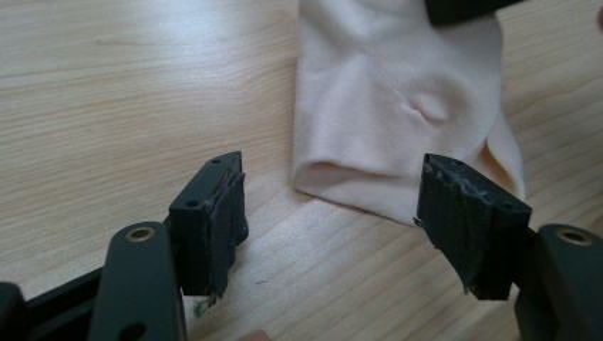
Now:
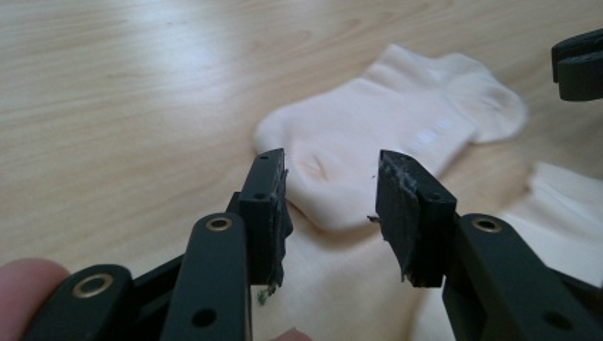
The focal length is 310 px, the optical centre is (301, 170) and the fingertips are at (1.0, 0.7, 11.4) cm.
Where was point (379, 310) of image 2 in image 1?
out of view
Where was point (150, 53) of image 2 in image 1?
[151, 16]
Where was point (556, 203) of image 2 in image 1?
out of view
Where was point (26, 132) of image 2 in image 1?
out of view
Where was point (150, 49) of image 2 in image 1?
[151, 10]
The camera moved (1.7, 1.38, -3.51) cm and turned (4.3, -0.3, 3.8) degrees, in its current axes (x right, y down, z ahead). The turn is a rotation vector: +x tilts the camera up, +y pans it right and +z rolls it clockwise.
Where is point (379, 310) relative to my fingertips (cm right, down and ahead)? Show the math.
Match in image 1: out of view, so can't triangulate
Estimated depth ≈ 12.2 cm
Right of the camera = (x − centre x) × depth ÷ focal length = (379 − 301) × 12.2 ÷ 310 = 3.1 cm
Down from the camera = (y − centre y) × depth ÷ focal length = (310 − 170) × 12.2 ÷ 310 = 5.5 cm
From the fingertips = (right, down, depth) − fingertips = (3.1, 5.5, 12.2) − (1.0, 0.7, 11.4) = (2.1, 4.8, 0.8) cm
Between the fingers? no
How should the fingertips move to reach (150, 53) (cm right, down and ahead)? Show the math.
Match in image 1: (151, 16)
Lens distortion: small
Without the rotation = (151, 16) rotated by (-4.3, 0.3, -3.8) degrees = (149, 54)
Shift in x = 149 − 150 = -1 px, too small to triangulate
Estimated depth ≈ 19.8 cm
Right of the camera ≈ -9.8 cm
Down from the camera ≈ -7.6 cm
From the fingertips = (right, down, depth) − fingertips = (-9.8, -7.6, 19.8) − (1.0, 0.7, 11.4) = (-10.8, -8.3, 8.4) cm
Between the fingers? no
